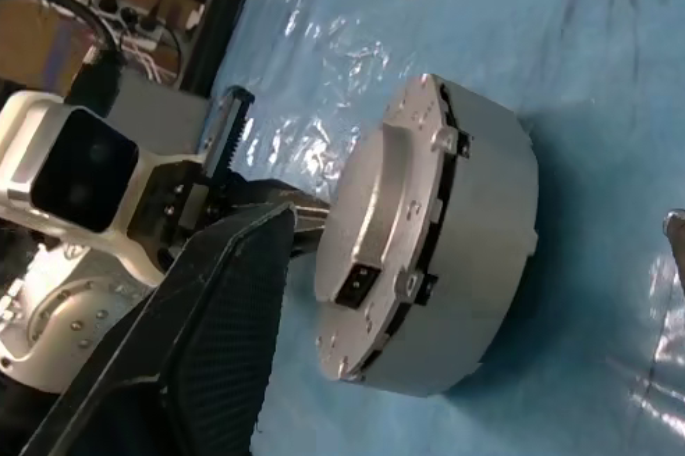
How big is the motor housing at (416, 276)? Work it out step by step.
Real size: about 8.2 cm
Endpoints: (381, 389), (476, 93)
Size in pixels = sqrt((476 - 381)^2 + (389 - 93)^2) = 311 px
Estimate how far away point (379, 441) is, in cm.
18.7
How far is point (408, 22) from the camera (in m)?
0.295
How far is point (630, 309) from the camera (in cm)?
12.3
